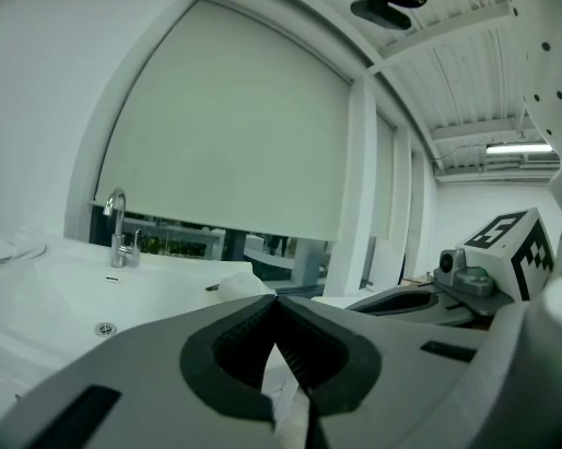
Q: how far away is the surface at (338, 257) from the camera in this shot
A: about 1.28m
Q: Which is farther from the spot the photo was taken from, the surface at (177, 199) or the surface at (398, 282)?
A: the surface at (398, 282)
Q: i need the depth for the surface at (343, 215)
A: about 1.28m
Q: How much distance lies between the surface at (177, 199) and the surface at (343, 215), point to point?
A: about 1.16m
Q: Find how much deeper the surface at (312, 247) is than the surface at (199, 114) in this image.
A: about 0.90m
Q: Measure the surface at (199, 114) to the surface at (398, 282), straight line.
A: about 2.52m
Q: Give me the direct distance from the surface at (338, 257) to the surface at (292, 130).
A: about 1.00m
